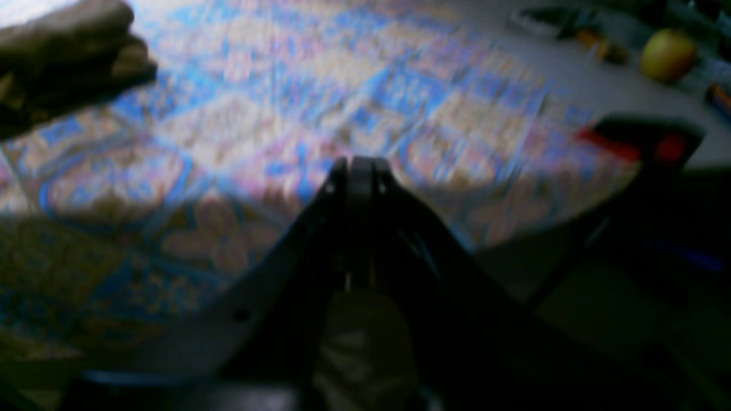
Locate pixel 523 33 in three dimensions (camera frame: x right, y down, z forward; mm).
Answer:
(283, -307, 557)

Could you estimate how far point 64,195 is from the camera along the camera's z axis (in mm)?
198

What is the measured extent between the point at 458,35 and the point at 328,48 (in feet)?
0.77

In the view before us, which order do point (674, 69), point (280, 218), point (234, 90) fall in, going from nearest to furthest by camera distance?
point (280, 218) → point (234, 90) → point (674, 69)

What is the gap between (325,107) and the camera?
11.84 inches

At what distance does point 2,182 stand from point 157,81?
15.4cm

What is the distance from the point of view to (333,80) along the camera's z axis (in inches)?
13.52

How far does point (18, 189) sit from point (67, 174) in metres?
0.03

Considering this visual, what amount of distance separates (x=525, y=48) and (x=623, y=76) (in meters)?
0.15

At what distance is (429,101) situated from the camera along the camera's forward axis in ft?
1.10

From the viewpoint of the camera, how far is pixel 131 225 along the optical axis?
7.94 inches

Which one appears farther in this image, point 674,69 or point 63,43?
point 674,69

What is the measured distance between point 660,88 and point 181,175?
0.61m

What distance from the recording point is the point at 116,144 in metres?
0.23

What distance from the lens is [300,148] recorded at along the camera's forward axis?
0.25 metres

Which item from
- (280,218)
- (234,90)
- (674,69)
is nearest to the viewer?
(280,218)

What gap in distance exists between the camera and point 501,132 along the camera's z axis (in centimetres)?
30.3

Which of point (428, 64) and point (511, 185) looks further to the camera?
point (428, 64)

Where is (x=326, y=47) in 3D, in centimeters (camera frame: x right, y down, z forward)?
(-5.1, -20.7, 41.0)

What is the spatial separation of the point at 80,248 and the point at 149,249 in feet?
0.13

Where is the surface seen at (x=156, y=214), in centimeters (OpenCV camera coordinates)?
(-13.7, 0.6, 20.5)

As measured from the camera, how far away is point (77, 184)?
8.01 inches
